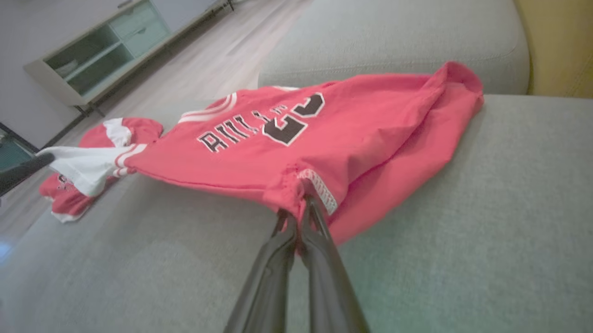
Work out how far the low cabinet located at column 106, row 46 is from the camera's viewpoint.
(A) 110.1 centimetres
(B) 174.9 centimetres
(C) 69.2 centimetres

B

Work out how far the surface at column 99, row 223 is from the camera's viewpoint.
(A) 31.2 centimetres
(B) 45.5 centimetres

A

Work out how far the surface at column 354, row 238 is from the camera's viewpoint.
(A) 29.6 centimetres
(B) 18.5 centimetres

B

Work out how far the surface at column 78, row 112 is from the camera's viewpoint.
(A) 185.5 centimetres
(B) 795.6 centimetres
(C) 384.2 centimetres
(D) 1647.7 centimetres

A

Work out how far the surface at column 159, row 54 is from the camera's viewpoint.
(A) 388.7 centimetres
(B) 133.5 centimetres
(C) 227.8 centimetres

C

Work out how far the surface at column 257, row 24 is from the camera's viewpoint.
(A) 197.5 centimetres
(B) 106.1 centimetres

A

